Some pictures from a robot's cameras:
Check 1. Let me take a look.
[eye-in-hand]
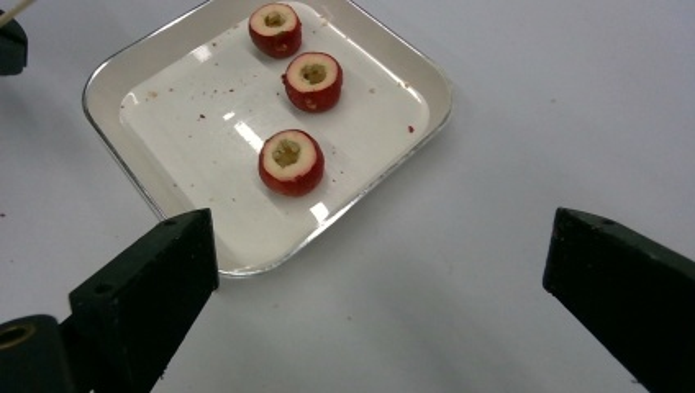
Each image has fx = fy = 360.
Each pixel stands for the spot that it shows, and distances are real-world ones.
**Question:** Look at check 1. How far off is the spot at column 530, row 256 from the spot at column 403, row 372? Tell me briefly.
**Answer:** ~0.078m

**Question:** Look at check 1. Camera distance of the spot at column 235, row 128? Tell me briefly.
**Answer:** About 0.189m.

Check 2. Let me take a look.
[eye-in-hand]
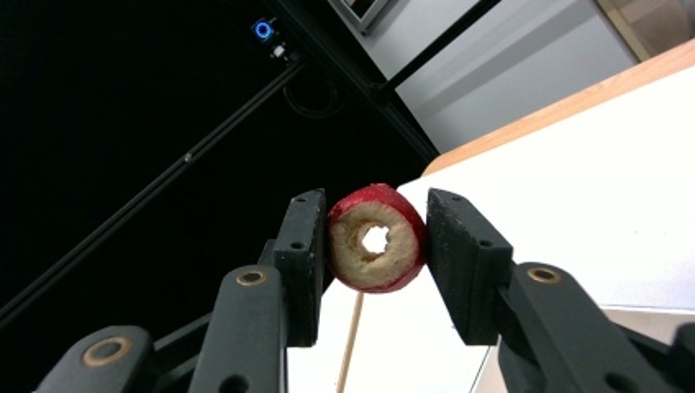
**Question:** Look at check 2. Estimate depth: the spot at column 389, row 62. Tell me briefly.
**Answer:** Approximately 1.588m.

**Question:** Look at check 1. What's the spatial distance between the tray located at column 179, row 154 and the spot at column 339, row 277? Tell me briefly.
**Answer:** Roughly 0.104m.

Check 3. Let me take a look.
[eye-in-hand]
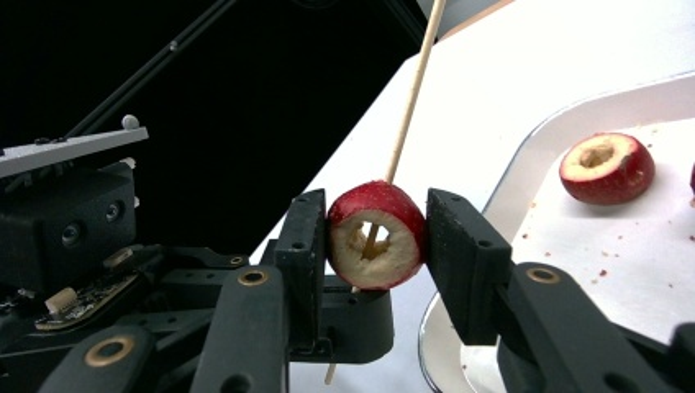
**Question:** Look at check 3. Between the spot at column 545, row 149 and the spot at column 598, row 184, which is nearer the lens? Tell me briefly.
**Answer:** It's the spot at column 598, row 184.

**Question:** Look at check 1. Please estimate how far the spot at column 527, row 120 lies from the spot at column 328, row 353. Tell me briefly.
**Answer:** Roughly 0.157m in a straight line.

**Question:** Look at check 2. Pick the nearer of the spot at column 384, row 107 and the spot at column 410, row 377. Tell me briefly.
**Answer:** The spot at column 410, row 377 is closer.

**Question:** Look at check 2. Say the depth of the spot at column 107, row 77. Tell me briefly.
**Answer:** 1.092m or so.

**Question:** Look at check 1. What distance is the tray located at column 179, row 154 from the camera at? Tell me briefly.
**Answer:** The tray located at column 179, row 154 sits about 0.184m away.

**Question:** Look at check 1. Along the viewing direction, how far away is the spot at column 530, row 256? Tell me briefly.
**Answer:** It's about 0.164m away.

